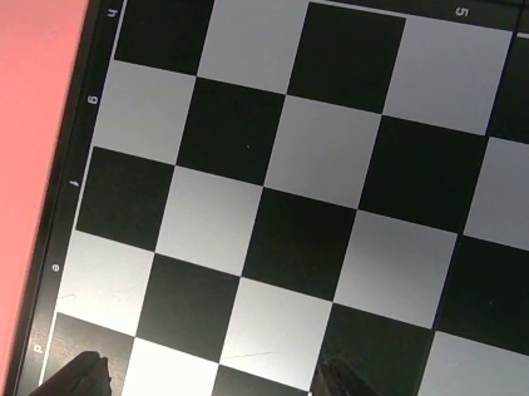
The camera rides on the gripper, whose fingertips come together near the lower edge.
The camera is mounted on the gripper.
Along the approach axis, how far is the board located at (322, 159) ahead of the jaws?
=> 0.083 m
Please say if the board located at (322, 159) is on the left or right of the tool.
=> right
